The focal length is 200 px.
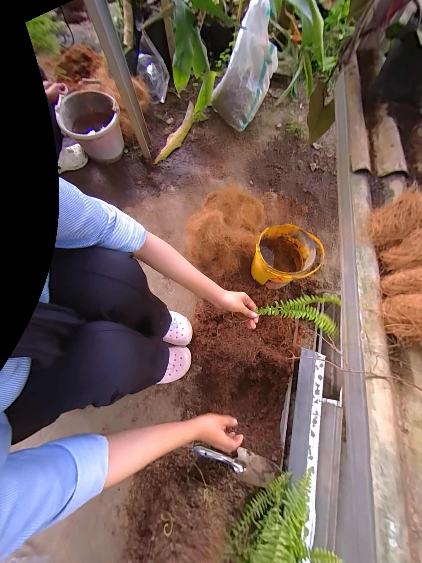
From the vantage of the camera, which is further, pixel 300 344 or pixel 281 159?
pixel 281 159

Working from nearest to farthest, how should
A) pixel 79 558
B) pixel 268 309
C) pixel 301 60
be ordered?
pixel 268 309 < pixel 79 558 < pixel 301 60

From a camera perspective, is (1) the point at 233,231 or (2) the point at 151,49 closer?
(1) the point at 233,231

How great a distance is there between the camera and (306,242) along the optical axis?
0.685m

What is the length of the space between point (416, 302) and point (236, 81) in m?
1.250

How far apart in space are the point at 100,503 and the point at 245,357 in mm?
631

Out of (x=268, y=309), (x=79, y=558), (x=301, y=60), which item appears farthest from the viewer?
(x=301, y=60)

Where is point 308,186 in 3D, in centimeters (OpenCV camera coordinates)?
(47.8, -46.8, 96.0)

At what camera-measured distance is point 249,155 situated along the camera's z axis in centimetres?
101.8

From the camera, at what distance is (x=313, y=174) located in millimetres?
983

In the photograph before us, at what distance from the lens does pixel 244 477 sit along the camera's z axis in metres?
0.573

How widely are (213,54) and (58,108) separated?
91.6 centimetres

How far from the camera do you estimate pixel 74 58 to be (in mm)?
1167

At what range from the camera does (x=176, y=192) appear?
967 mm

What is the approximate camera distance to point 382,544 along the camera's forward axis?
0.873 feet

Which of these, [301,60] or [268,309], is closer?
[268,309]

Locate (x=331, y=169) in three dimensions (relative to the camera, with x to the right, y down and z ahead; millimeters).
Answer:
(600, -558, 975)

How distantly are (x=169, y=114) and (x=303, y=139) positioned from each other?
2.572 feet

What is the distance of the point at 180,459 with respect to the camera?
603mm

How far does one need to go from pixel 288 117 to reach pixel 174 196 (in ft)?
2.616

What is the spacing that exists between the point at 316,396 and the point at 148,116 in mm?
1571

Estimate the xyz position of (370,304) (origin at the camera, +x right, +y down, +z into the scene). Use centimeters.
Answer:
(27.8, 3.9, 34.9)

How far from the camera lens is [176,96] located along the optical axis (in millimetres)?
1147
